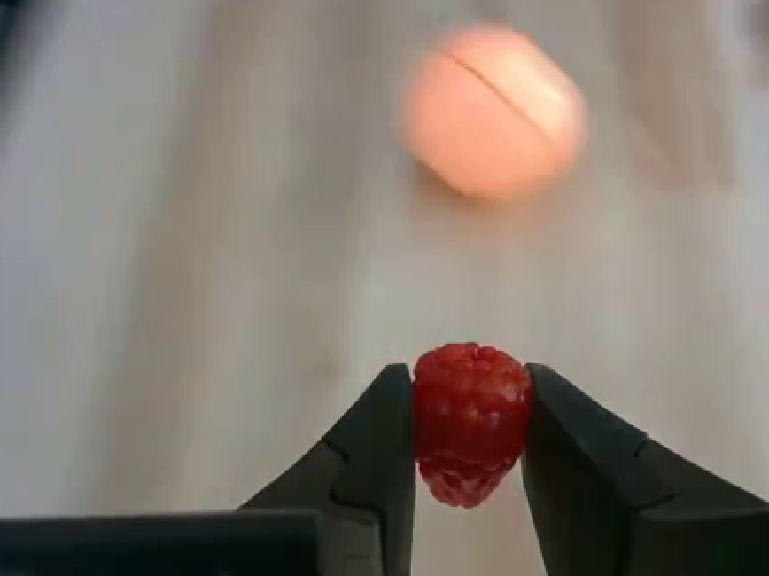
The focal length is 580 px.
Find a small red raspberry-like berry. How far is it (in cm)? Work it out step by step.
Location: (472, 389)
Edge pixels: (473, 344), (473, 505)
Span in pixels = 505 - 344 = 161 px
True span ≈ 2.8 cm
Depth = focal length × true span / span in pixels = 580 × 2.8 / 161 = 10.1 cm
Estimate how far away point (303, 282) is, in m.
0.191
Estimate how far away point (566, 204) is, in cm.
20.5
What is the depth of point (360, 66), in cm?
22.8
